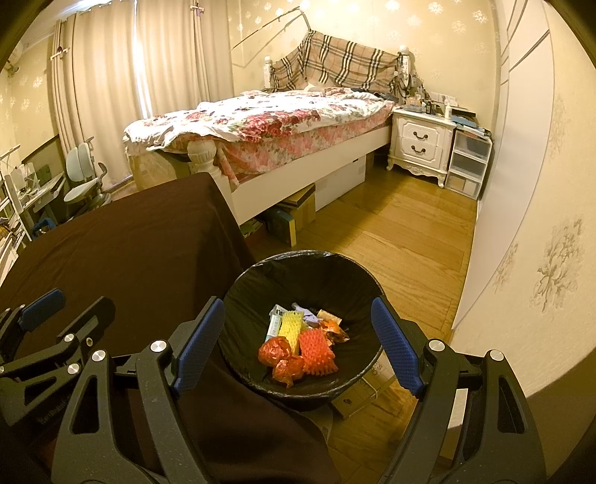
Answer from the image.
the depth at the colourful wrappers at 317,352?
29.8 cm.
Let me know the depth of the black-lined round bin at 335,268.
41.1 cm.
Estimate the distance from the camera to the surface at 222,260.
36.2 cm.
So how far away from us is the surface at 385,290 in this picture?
90.1 cm.
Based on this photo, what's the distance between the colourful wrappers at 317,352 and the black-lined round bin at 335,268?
16.2 cm.
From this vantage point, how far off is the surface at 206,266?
27.4 cm.
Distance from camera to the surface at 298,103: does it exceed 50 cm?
Yes.
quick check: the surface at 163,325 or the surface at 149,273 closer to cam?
The surface at 163,325.
